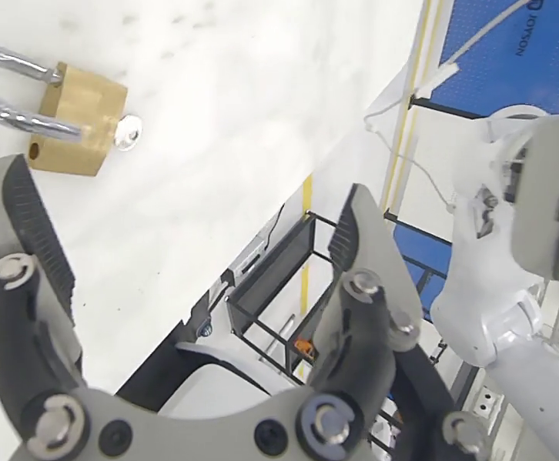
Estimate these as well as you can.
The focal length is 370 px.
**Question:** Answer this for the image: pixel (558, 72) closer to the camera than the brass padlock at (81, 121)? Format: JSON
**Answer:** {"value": false}

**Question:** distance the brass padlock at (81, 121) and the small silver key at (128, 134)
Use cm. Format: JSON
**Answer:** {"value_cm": 4.2}

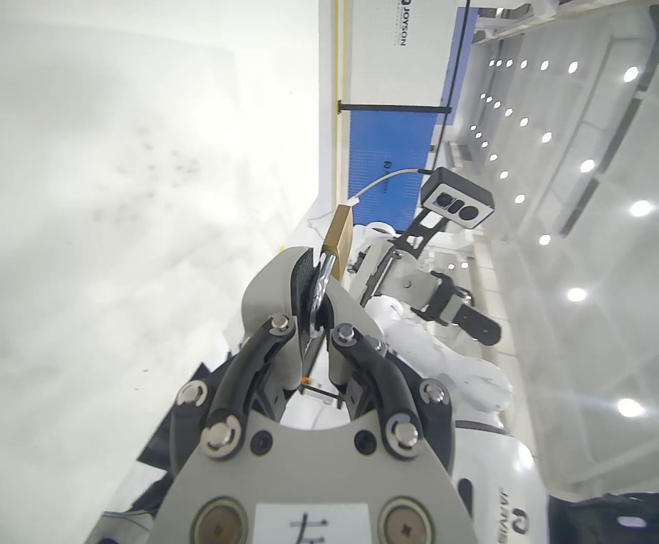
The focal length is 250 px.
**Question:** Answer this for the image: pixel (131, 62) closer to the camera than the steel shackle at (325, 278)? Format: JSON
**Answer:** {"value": false}

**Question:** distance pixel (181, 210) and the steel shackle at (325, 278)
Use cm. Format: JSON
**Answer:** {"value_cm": 22.7}

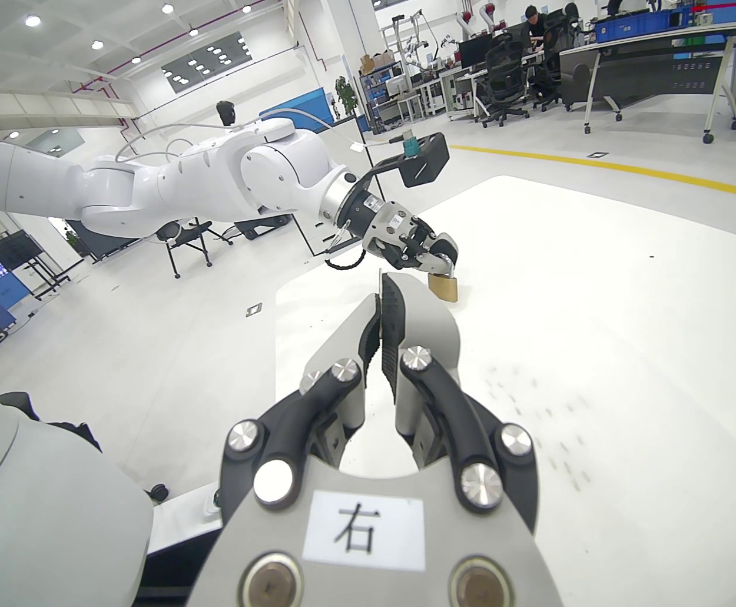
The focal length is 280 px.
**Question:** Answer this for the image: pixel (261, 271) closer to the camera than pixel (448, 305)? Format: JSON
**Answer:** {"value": false}

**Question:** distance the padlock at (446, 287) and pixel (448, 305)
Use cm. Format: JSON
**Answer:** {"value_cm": 2.6}

